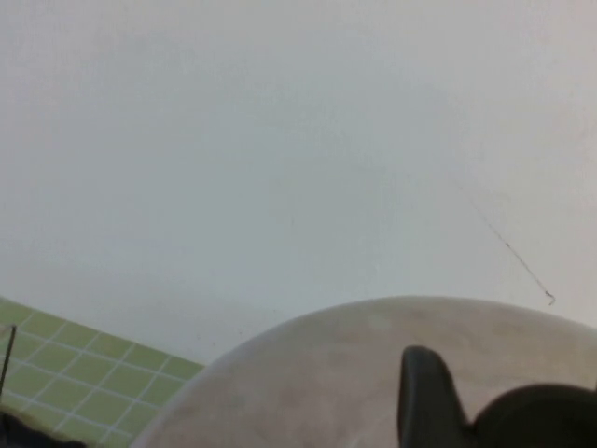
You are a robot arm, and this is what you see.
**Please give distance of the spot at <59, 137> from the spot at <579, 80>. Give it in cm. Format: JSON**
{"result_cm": 45.0}

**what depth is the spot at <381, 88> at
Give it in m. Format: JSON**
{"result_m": 0.410}

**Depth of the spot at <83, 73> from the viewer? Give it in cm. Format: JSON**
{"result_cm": 50.5}

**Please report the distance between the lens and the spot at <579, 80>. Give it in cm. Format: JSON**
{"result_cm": 36.1}

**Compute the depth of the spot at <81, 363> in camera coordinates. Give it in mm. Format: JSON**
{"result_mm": 615}

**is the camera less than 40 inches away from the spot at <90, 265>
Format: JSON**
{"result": true}

